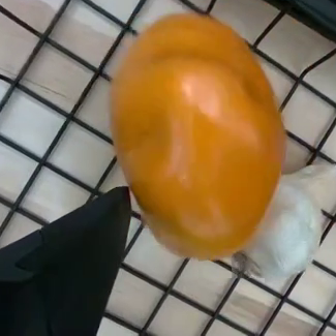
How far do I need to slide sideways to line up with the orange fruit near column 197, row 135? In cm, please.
Roughly 1.5 cm to the left for the orange fruit near column 197, row 135.

